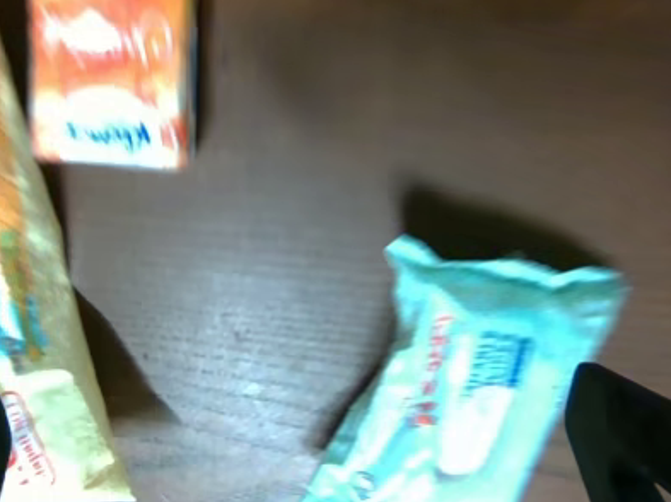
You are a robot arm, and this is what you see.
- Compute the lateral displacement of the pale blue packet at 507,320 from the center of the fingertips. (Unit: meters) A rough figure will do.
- right by 0.07 m
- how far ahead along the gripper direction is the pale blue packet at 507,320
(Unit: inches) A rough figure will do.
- 3 in
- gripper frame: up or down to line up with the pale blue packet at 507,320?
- down
